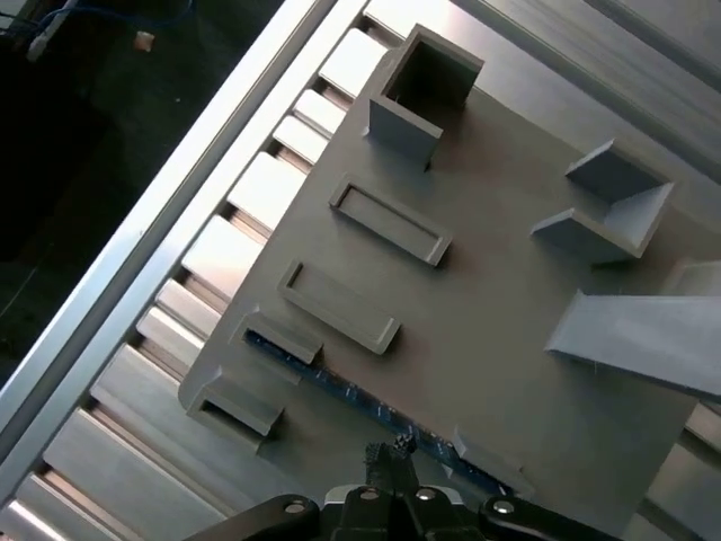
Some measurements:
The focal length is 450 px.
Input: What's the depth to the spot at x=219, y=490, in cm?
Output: 21.7 cm.
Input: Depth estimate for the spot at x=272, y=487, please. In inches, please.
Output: 8.5 in.
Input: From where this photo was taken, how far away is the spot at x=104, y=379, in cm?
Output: 22.1 cm.
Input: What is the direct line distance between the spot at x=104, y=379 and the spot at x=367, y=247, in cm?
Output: 14.7 cm.
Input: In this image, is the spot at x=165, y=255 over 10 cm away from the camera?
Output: Yes.
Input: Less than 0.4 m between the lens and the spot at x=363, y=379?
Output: Yes.
